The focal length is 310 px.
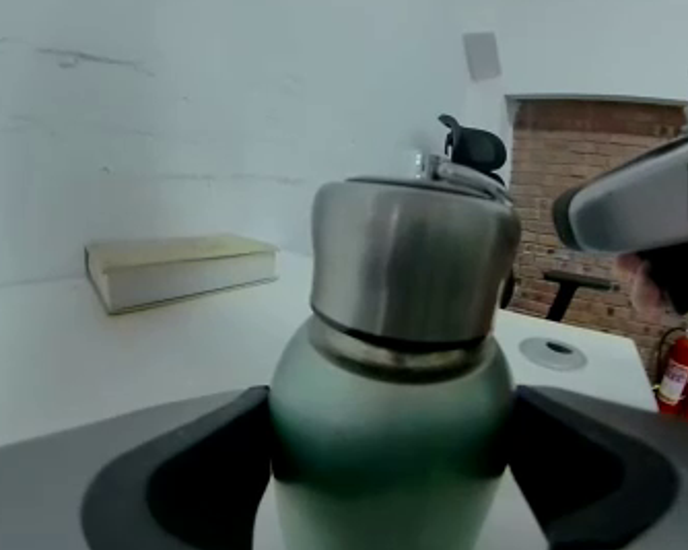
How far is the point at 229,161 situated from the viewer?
508 millimetres

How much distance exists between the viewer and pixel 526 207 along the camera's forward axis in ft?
4.64

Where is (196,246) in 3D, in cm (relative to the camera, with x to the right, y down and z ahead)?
(-20.3, -3.6, 41.9)

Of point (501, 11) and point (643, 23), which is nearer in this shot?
point (643, 23)

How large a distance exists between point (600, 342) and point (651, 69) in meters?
1.49

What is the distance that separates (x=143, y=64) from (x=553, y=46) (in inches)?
63.12

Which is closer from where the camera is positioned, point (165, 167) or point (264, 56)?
point (165, 167)

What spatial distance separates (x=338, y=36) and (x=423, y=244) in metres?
0.77

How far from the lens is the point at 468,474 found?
88mm

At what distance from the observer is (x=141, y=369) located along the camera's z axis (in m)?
0.23

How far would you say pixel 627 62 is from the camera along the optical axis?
0.82m

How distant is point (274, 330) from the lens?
1.028ft

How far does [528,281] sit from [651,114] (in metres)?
1.07

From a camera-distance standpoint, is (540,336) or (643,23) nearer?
(540,336)

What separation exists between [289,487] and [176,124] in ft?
1.63

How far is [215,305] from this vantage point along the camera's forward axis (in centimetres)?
35.4

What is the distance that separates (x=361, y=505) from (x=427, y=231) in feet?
0.29

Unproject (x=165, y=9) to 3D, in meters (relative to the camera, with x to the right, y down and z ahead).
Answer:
(-0.285, -0.380, 0.345)

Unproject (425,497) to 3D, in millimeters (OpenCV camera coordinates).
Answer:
(23, 71, 86)

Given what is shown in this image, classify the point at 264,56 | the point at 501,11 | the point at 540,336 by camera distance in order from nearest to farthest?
the point at 540,336 < the point at 264,56 < the point at 501,11

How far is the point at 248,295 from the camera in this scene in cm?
39.3

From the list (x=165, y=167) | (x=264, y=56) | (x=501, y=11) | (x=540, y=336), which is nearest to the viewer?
(x=540, y=336)

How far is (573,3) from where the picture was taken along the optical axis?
878 mm
